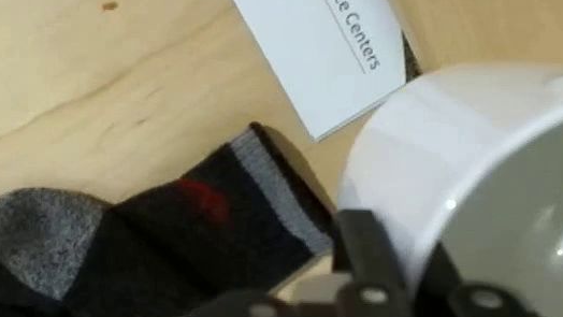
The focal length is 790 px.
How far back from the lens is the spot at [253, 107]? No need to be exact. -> approx. 358 mm
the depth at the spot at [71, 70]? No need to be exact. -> approx. 341 mm
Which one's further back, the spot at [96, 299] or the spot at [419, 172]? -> the spot at [96, 299]
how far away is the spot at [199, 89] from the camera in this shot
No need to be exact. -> approx. 352 mm
